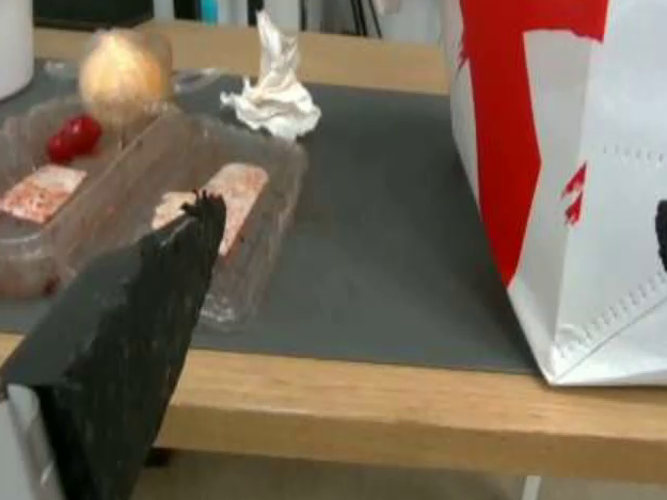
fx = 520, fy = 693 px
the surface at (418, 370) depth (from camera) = 0.289 m
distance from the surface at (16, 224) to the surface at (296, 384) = 0.222 m
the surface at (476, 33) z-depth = 0.258 m
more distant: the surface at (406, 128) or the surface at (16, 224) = The surface at (406, 128)
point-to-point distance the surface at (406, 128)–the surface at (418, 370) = 0.292 m
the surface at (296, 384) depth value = 0.281 m
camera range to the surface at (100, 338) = 0.088 m
